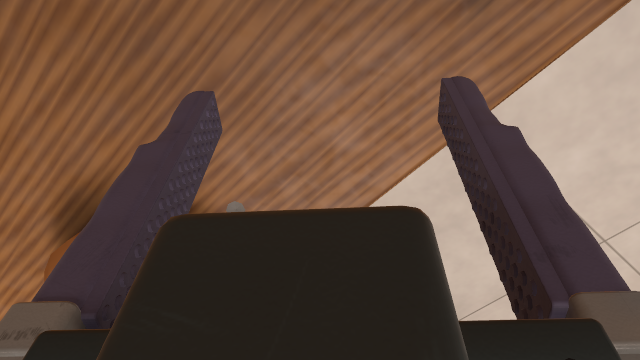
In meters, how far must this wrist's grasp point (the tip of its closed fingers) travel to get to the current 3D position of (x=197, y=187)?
0.056

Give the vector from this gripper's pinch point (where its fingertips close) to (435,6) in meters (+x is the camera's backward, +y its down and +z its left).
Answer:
(-0.313, -0.156, -0.120)

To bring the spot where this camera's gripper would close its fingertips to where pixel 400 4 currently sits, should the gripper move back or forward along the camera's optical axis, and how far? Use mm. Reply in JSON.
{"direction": "forward", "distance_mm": 313}

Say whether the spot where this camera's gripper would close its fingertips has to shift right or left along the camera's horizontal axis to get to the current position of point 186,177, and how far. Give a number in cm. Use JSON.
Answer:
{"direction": "left", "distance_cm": 4.1}

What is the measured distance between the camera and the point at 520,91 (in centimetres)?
145.3

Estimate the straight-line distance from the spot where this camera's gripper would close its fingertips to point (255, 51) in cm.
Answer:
37.7

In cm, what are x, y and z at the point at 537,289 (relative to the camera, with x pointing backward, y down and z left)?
(-8.3, 2.0, -4.0)

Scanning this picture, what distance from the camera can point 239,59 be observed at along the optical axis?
0.523 metres

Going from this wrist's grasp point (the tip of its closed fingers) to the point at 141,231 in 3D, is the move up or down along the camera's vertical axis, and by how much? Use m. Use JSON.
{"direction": "down", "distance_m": 0.039}

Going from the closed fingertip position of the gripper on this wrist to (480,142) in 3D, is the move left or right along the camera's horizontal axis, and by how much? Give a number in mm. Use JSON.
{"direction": "right", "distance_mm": 40}

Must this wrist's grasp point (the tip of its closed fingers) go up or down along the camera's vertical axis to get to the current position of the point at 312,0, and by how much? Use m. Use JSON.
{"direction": "up", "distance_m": 0.163}

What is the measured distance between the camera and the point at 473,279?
6.578 feet

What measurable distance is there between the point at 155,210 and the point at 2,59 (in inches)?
21.95

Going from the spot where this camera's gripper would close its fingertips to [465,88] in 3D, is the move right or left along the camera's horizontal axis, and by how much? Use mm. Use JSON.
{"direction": "right", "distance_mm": 45}

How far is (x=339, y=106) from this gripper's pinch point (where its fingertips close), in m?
0.395

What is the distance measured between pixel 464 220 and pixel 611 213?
556 mm

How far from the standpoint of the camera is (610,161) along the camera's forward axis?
5.263ft

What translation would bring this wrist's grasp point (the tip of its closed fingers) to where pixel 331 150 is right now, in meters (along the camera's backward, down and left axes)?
(-0.429, -0.011, -0.012)

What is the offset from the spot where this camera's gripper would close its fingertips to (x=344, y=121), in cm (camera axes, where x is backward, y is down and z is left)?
(-40.1, -4.6, -2.8)

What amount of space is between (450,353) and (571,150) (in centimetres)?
177.7
